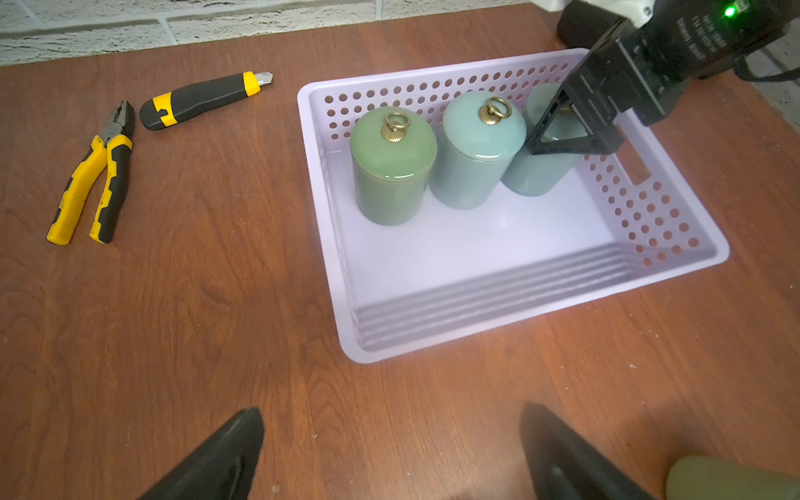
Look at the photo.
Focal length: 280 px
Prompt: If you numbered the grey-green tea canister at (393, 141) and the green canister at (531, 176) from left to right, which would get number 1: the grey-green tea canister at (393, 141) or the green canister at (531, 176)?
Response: The grey-green tea canister

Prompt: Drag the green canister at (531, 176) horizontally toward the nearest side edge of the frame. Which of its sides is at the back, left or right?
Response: Left

